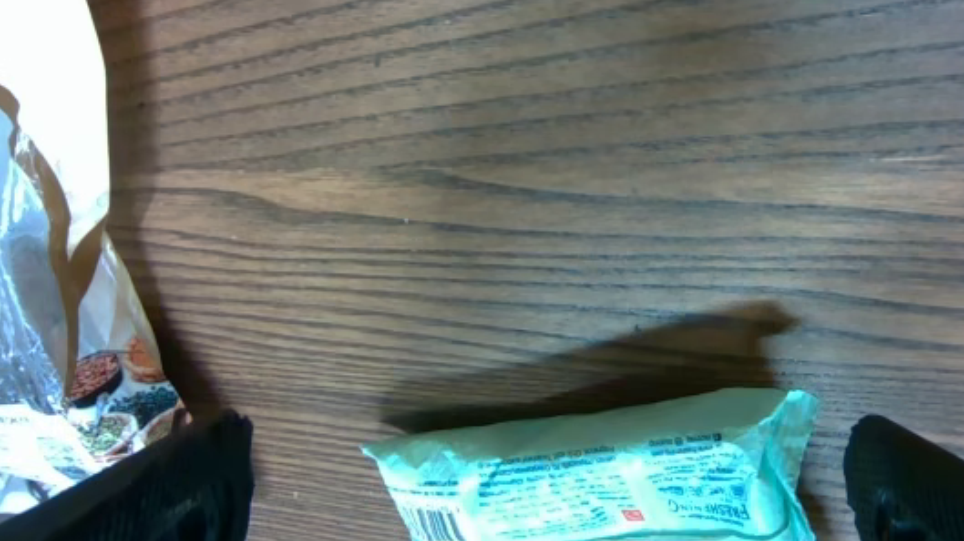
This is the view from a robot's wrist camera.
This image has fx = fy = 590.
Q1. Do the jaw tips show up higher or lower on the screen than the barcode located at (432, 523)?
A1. Higher

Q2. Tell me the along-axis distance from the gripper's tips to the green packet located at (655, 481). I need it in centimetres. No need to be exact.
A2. 3 cm

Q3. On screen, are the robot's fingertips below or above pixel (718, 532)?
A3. Above

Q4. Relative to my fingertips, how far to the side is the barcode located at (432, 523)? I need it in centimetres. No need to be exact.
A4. Left 4 cm

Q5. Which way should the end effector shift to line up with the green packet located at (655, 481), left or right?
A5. Right

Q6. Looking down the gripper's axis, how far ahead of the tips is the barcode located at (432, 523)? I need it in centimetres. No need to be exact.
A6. 4 cm

